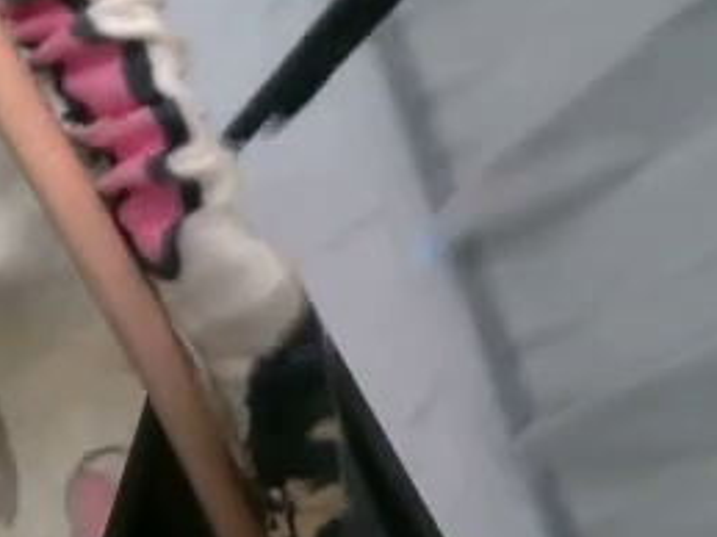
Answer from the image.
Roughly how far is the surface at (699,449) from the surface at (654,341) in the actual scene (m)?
About 0.162m.
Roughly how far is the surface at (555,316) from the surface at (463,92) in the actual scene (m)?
About 0.423m.
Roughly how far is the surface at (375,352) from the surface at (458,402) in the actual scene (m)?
About 0.168m.
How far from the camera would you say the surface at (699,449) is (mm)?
About 1341mm.
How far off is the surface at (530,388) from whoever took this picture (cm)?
About 151.7cm.
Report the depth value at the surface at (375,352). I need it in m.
About 1.436m.
